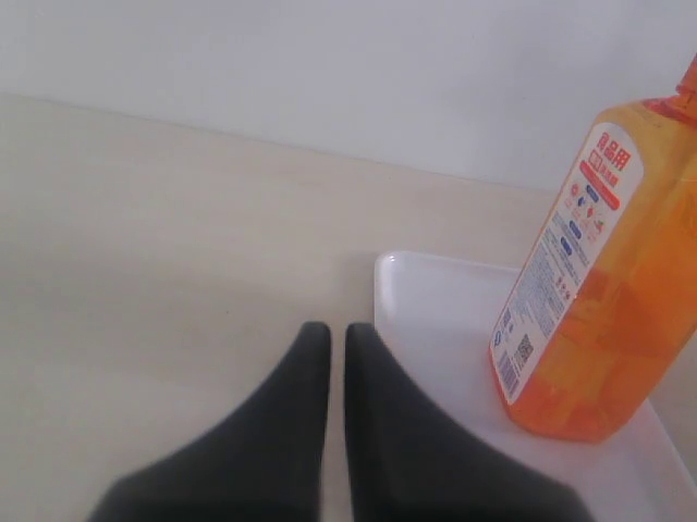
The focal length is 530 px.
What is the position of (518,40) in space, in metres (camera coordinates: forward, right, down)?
(0.597, 0.191, -0.217)

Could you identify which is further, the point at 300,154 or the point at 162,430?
the point at 300,154

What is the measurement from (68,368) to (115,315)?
52 mm

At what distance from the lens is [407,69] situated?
2.028 feet

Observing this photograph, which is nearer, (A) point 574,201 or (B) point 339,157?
(A) point 574,201

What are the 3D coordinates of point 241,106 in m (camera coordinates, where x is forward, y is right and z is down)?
(0.648, -0.127, -0.158)

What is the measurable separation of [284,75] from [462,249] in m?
0.289

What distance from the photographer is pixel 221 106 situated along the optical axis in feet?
2.128

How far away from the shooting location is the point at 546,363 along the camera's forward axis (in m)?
0.323

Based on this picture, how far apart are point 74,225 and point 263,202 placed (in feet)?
0.562

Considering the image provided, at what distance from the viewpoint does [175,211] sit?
0.501m

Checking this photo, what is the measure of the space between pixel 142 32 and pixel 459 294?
45.3 cm

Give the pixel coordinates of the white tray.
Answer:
(436, 315)

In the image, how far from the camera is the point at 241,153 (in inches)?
24.97

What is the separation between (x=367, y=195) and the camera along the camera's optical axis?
23.68 inches

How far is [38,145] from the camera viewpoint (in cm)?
56.0

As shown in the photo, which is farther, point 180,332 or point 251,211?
point 251,211

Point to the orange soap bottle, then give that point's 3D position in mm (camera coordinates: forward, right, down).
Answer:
(610, 273), at (282, 138, 19)

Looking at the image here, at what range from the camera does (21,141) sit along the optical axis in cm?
56.1
